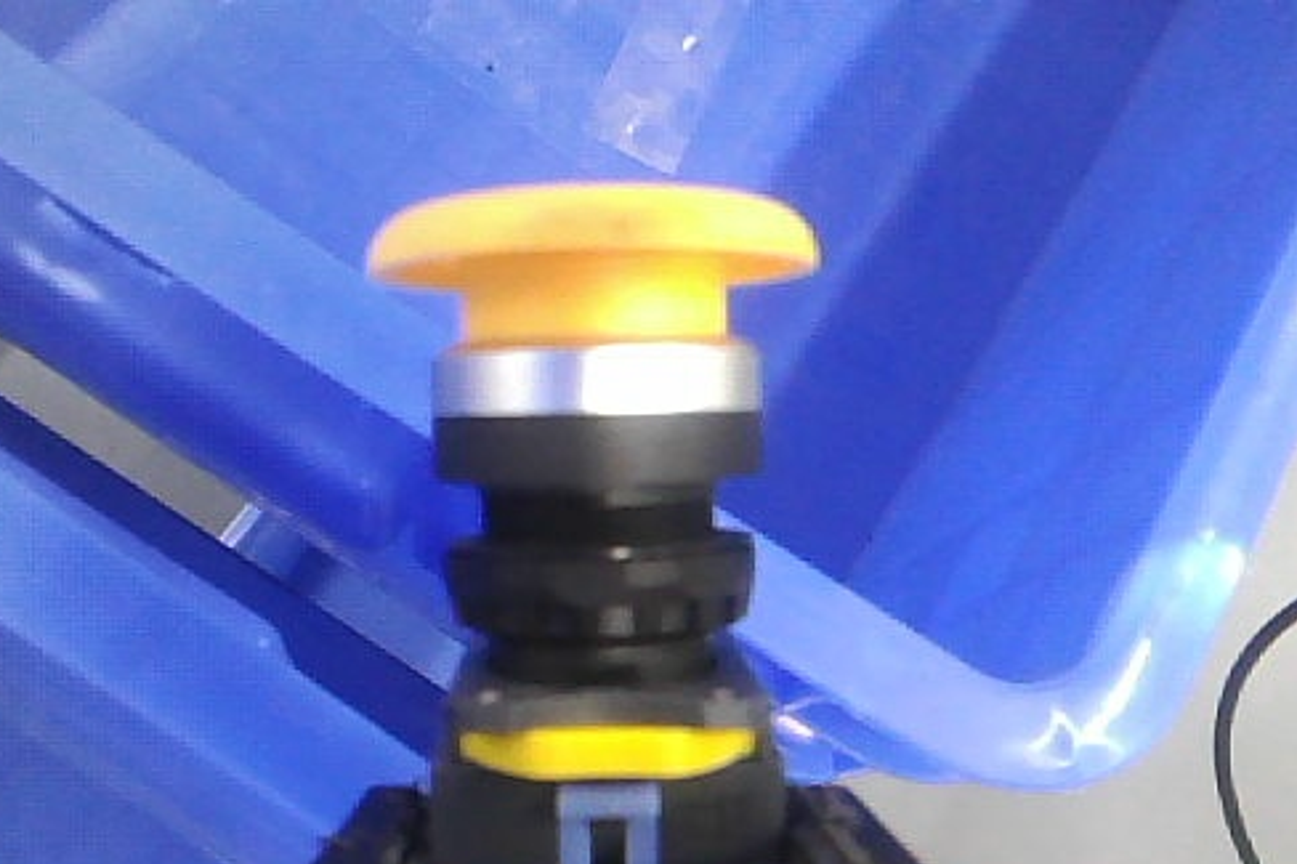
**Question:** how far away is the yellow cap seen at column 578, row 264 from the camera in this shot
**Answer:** From the lens, the yellow cap seen at column 578, row 264 is about 0.102 m away.

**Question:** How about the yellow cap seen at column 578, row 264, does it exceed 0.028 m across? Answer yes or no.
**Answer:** no

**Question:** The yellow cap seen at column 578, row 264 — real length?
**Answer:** Judging from the image, the yellow cap seen at column 578, row 264 is about 0.037 m long.

